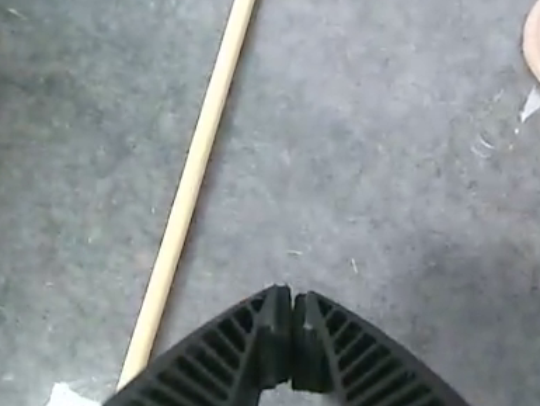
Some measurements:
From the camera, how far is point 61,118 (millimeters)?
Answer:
Somewhere near 200 mm.
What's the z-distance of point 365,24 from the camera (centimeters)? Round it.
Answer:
Estimated at 19 cm.
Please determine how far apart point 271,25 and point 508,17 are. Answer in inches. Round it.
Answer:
Approximately 3 in.
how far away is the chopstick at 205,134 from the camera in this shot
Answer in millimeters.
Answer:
Roughly 189 mm.
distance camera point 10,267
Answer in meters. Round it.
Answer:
Maybe 0.19 m.
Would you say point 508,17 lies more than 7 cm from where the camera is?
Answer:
yes
